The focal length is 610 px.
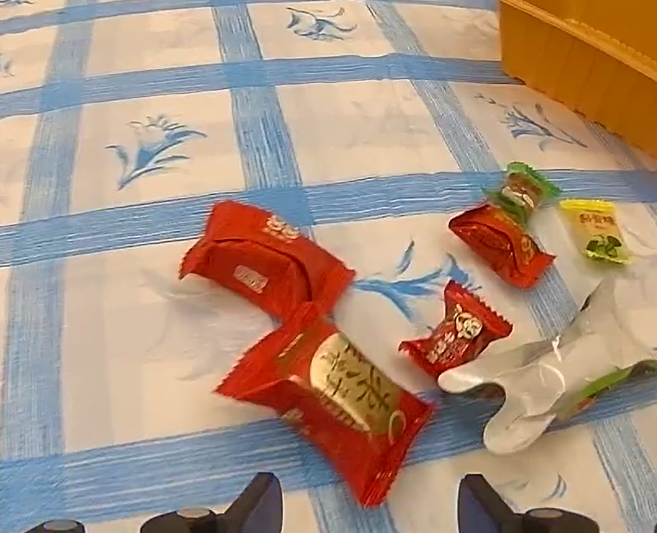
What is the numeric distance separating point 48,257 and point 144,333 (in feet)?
0.21

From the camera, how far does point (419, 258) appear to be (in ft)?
0.89

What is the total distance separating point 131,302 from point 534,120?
26.3cm

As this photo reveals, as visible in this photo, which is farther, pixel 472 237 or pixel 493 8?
pixel 493 8

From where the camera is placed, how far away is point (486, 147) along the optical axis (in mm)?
332

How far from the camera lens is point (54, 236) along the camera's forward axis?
262mm

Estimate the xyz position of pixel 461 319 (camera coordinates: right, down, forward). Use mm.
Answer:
(50, 20, 227)

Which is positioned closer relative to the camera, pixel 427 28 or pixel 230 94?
pixel 230 94

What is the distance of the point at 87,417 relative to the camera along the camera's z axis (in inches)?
8.21

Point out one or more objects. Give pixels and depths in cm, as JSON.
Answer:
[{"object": "large red packet", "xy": [328, 410], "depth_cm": 19.1}, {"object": "silver pouch", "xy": [544, 377], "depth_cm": 21.0}, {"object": "small red candy", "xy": [455, 336], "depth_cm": 22.4}, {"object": "yellow candy", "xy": [601, 231], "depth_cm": 28.3}]

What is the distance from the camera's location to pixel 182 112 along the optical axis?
0.33 metres

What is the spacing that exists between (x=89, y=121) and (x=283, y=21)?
6.33 inches

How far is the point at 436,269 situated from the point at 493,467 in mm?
95

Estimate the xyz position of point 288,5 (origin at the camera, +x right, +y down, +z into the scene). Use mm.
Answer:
(-32, -195, 423)

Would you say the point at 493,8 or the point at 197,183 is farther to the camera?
the point at 493,8

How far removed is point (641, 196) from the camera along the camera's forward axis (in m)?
0.33

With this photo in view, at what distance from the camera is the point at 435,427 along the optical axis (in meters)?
0.22

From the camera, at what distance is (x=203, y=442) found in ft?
0.68
